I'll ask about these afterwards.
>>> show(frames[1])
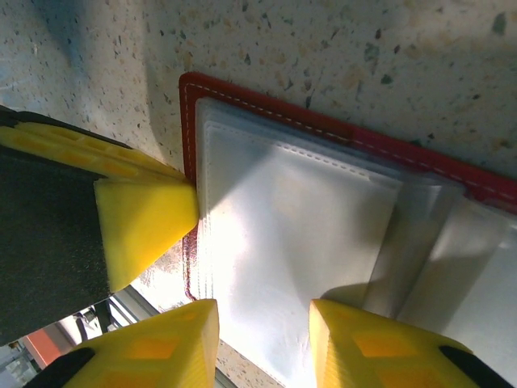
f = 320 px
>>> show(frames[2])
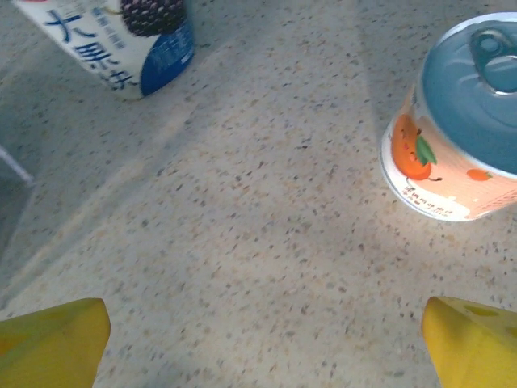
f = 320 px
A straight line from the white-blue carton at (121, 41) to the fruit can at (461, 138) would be 16.2 centimeters long.
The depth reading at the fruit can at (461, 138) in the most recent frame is 11.7 centimeters.
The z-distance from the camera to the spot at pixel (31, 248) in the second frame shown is 18.0 centimeters.
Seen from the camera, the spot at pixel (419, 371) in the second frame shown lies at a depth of 14.6 centimeters.
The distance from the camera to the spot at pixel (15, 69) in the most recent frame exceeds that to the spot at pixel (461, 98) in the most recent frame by 10.3 centimeters.
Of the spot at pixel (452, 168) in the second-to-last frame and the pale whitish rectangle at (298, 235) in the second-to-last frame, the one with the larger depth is the pale whitish rectangle at (298, 235) in the second-to-last frame.
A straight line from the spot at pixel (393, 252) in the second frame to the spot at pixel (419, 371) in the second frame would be 5.6 centimeters long.
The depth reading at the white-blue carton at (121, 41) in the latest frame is 16.0 centimeters.
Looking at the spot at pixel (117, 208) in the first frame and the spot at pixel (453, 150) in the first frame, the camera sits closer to the spot at pixel (453, 150) in the first frame.
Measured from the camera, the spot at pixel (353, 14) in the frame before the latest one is 6.3 centimeters away.
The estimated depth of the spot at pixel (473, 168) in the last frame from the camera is 11.9 centimeters.
